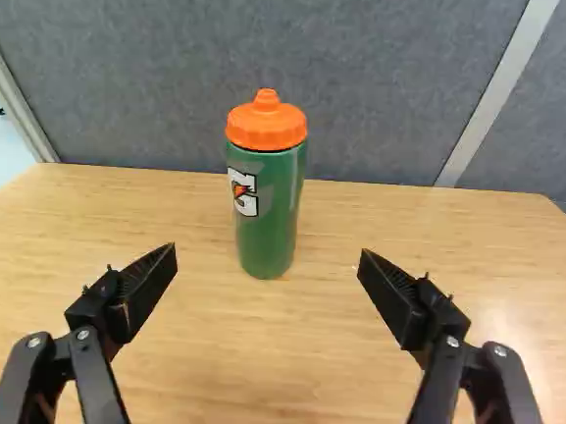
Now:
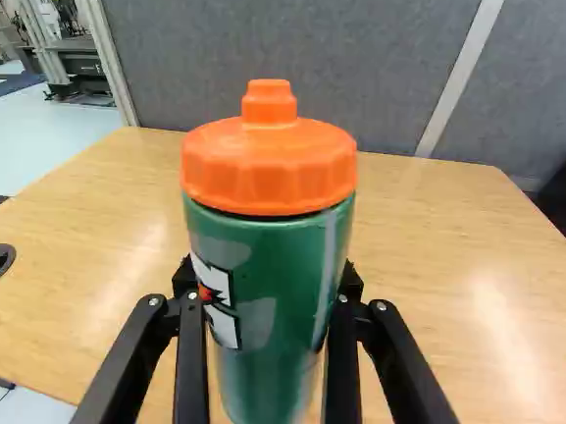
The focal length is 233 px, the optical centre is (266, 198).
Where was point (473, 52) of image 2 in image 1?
[524, 47]
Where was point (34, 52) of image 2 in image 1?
out of view
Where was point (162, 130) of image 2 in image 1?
[89, 167]
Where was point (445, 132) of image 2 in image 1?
[477, 156]
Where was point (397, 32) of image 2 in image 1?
[419, 19]
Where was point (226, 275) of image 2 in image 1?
moved
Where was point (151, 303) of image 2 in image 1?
moved
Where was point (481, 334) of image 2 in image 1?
out of view
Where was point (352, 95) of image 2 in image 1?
[352, 112]
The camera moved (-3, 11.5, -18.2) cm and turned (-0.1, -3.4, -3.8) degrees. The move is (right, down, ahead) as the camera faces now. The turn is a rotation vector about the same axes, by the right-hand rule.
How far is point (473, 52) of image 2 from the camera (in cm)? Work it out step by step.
In image 1: (524, 47)
Lens distortion: too large to triangulate
Depth ≈ 48.1 cm
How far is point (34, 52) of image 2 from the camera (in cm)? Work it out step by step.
In image 1: out of view, so can't triangulate
Depth ≈ 241.4 cm
